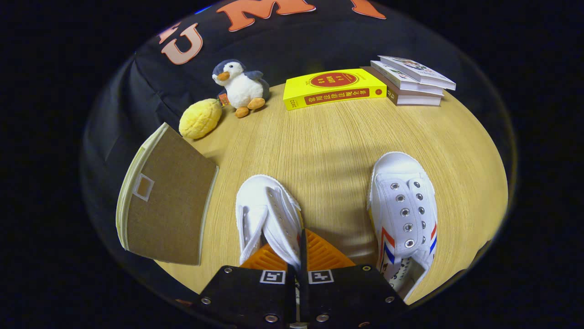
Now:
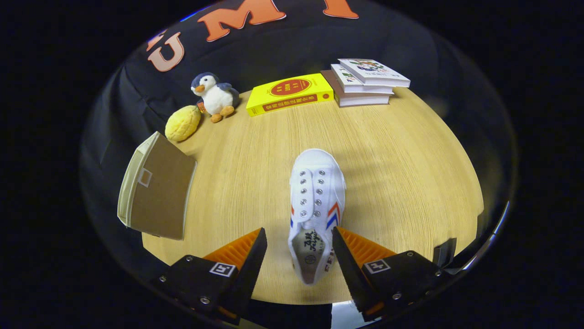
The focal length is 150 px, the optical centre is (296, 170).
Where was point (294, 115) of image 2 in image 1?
[346, 111]
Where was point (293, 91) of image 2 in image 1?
[339, 83]
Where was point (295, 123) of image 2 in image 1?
[350, 119]
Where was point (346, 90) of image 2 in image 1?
[401, 87]
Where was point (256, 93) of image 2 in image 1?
[292, 85]
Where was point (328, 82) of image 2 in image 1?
[376, 77]
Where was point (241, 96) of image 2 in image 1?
[271, 89]
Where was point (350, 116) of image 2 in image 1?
[411, 115]
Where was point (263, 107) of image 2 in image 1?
[306, 99]
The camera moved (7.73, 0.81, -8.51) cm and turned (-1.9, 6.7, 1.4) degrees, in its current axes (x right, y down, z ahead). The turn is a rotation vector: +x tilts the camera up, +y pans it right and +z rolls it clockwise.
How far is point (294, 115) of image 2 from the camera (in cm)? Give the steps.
Match in image 1: (346, 111)
Lens distortion: too large to triangulate
Estimated depth ≈ 38.3 cm
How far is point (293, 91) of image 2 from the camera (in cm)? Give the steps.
Match in image 1: (339, 83)
Lens distortion: too large to triangulate
Estimated depth ≈ 39.2 cm
